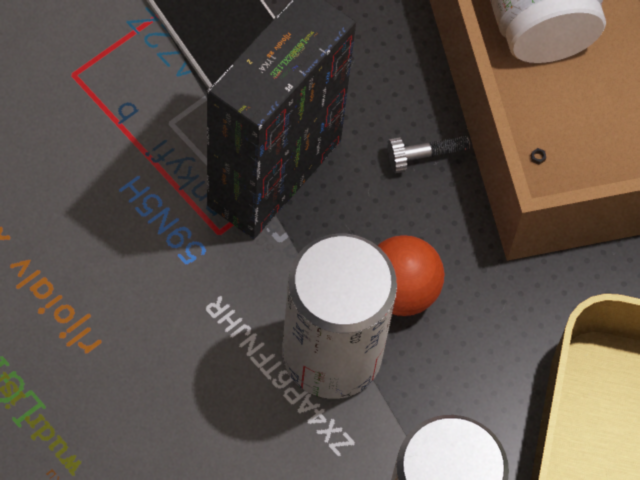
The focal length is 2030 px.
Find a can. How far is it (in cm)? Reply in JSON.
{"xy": [337, 315], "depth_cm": 121.7}
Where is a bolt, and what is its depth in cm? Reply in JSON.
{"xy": [421, 150], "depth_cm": 138.6}
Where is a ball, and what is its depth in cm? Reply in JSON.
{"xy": [414, 273], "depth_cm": 130.9}
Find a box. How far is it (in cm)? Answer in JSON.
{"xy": [277, 113], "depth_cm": 123.6}
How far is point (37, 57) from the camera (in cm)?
142.1
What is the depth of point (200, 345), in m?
1.336
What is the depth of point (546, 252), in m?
1.376
